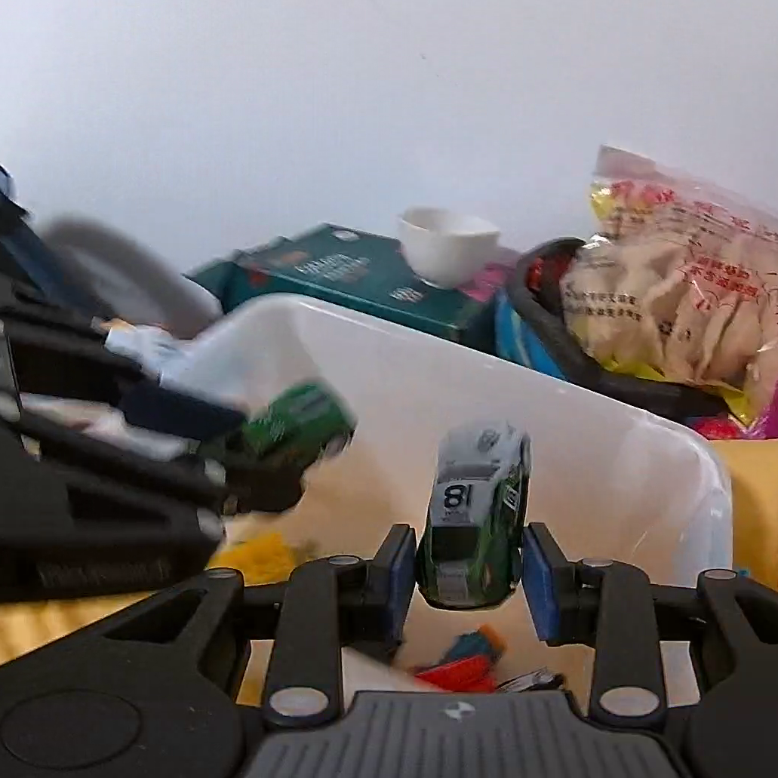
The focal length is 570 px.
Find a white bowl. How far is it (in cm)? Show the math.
Position in the image: (449, 244)
Edge pixels: (399, 238), (493, 260)
Span in the image = √((493 - 399)² + (260 - 238)²) = 97 px
Physical span ≈ 9.3 cm
Depth = focal length × physical span / span in the image = 570 × 9.3 / 97 = 54.6 cm
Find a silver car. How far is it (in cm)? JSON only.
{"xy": [475, 511], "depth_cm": 13.4}
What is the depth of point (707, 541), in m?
0.22
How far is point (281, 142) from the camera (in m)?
0.64
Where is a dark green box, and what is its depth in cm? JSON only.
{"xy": [355, 281], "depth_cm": 52.0}
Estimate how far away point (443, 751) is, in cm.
5.0
